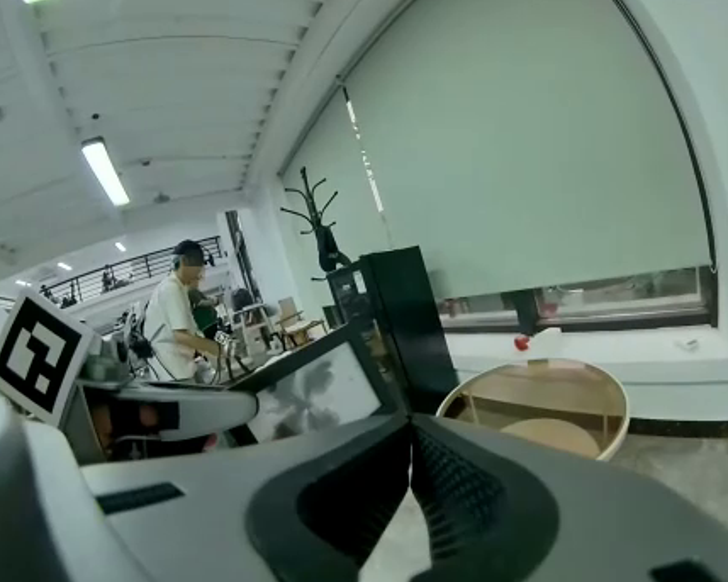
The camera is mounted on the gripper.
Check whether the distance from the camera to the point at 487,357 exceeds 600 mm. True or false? true
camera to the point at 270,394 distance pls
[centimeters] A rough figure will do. Depth: 23 cm.
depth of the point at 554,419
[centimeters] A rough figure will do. It's 79 cm away.
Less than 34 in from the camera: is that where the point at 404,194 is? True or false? false
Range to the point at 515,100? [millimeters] Roughly 875 mm from the viewpoint.
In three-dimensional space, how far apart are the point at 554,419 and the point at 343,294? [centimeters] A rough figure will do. About 115 cm apart.
